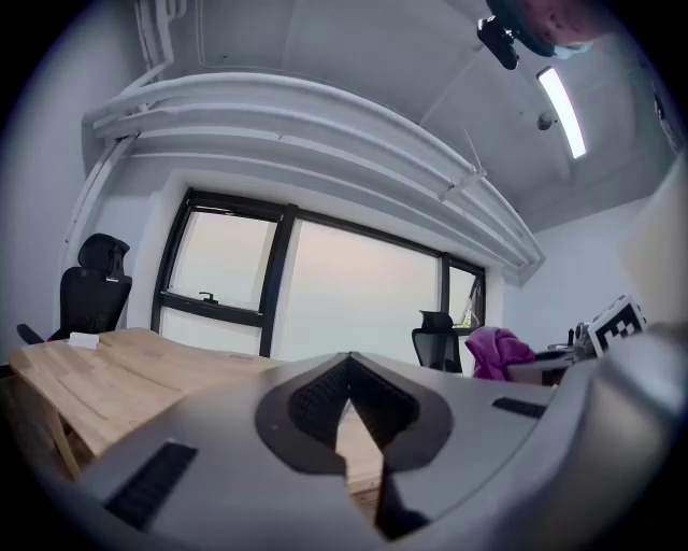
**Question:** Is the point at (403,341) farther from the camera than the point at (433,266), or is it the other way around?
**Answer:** point at (433,266)

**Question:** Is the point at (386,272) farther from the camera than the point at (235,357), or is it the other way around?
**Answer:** point at (386,272)

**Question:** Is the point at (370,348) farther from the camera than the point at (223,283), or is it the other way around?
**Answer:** point at (370,348)

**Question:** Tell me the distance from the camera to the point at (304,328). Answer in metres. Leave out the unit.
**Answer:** 1.17

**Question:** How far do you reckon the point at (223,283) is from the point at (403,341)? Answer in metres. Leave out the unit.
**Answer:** 1.59

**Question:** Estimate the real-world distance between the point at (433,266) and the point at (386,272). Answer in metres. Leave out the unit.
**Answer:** 0.63

